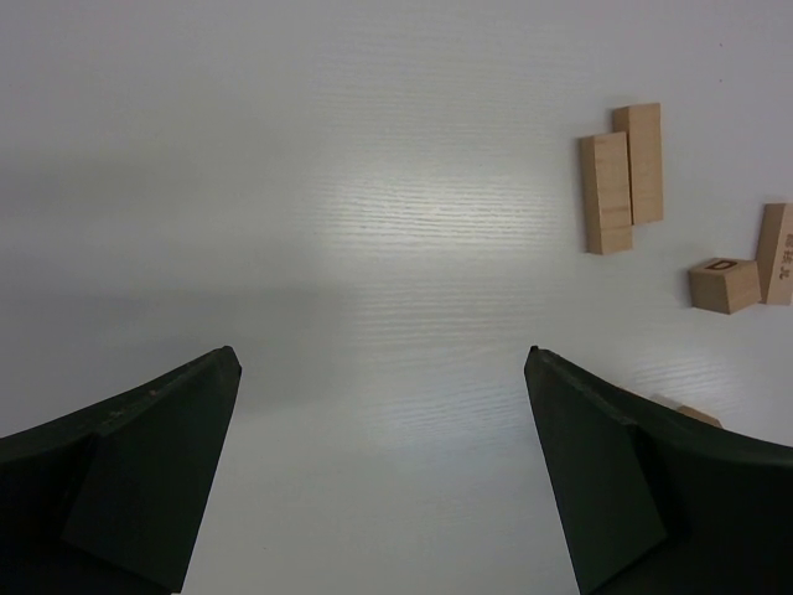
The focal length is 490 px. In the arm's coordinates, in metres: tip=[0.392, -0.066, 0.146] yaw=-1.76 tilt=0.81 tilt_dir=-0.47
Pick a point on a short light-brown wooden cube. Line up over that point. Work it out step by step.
Short light-brown wooden cube: pixel (725, 284)
Going straight down, the gripper lands at: (323, 307)
Gap right in the image ≈ 0.266 m
Gap up in the image ≈ 0.007 m
Image right, in the arm's axes = (cos(yaw), sin(yaw)) = (cos(-1.76), sin(-1.76)) = (-0.188, -0.982)
Image up, in the arm's axes = (-sin(yaw), cos(yaw)) = (0.982, -0.188)
Move = gap right * image right + gap up * image up = 0.266 * (-0.188, -0.982) + 0.007 * (0.982, -0.188) = (-0.043, -0.263) m
Goal = tip + move = (0.392, -0.066) + (-0.043, -0.263) = (0.349, -0.329) m
Distance to move = sqrt((-0.043)^2 + (-0.263)^2) = 0.266 m
Lined up to begin with (within 0.02 m)? 0.266 >= 0.02, so no
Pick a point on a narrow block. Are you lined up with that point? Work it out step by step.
Narrow block: pixel (639, 120)
Going straight down, the gripper lands at: (323, 307)
Gap right in the image ≈ 0.199 m
Gap up in the image ≈ 0.111 m
Image right, in the arm's axes = (cos(yaw), sin(yaw)) = (cos(-1.76), sin(-1.76)) = (-0.188, -0.982)
Image up, in the arm's axes = (-sin(yaw), cos(yaw)) = (0.982, -0.188)
Move = gap right * image right + gap up * image up = 0.199 * (-0.188, -0.982) + 0.111 * (0.982, -0.188) = (0.072, -0.216) m
Goal = tip + move = (0.392, -0.066) + (0.072, -0.216) = (0.464, -0.282) m
Distance to move = sqrt(0.072^2 + (-0.216)^2) = 0.228 m
Lined up (within 0.02 m)? 0.228 >= 0.02, so no
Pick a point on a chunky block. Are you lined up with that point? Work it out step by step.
Chunky block: pixel (770, 265)
Going straight down, the gripper lands at: (323, 307)
Gap right in the image ≈ 0.327 m
Gap up in the image ≈ 0.018 m
Image right, in the arm's axes = (cos(yaw), sin(yaw)) = (cos(-1.76), sin(-1.76)) = (-0.188, -0.982)
Image up, in the arm's axes = (-sin(yaw), cos(yaw)) = (0.982, -0.188)
Move = gap right * image right + gap up * image up = 0.327 * (-0.188, -0.982) + 0.018 * (0.982, -0.188) = (-0.044, -0.324) m
Goal = tip + move = (0.392, -0.066) + (-0.044, -0.324) = (0.348, -0.390) m
Distance to move = sqrt((-0.044)^2 + (-0.324)^2) = 0.327 m
Lined up (within 0.02 m)? 0.327 >= 0.02, so no
